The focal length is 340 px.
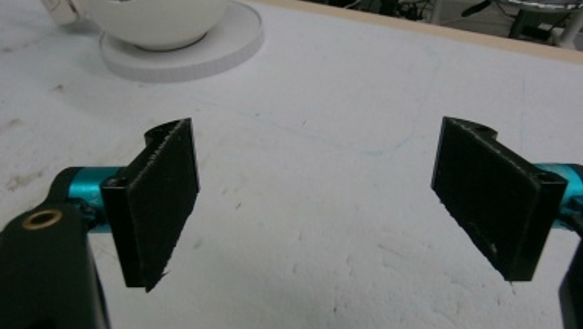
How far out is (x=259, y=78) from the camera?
0.980 feet

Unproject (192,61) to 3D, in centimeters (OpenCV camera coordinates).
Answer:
(-8.8, -9.2, 29.4)

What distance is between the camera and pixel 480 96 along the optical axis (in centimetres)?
27.4

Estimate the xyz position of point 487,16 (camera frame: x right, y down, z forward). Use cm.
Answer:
(109.5, -82.9, 185.1)

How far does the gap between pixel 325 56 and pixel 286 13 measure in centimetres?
11.7

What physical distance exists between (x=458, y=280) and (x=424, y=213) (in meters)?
0.04

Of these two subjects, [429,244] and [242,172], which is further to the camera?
[242,172]

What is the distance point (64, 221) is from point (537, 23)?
7.168 feet

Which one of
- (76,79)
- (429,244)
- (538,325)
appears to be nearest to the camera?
(538,325)

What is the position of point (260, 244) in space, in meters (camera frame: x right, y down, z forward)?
(-0.016, 0.043, 0.180)

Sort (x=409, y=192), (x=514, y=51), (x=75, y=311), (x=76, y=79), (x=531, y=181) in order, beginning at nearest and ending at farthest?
(x=75, y=311) < (x=531, y=181) < (x=409, y=192) < (x=76, y=79) < (x=514, y=51)

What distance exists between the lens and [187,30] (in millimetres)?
292

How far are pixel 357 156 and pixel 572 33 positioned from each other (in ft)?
6.01

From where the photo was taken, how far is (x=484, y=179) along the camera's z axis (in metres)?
0.09

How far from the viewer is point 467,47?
33.4cm

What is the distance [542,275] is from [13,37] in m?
0.53

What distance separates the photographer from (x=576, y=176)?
79mm

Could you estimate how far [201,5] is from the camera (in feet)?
0.92

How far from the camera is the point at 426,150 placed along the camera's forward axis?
232 mm

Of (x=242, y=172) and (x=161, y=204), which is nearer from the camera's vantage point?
(x=161, y=204)

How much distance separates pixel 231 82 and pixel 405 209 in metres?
0.18

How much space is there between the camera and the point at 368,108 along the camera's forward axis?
265 millimetres

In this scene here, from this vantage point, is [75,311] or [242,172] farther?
[242,172]
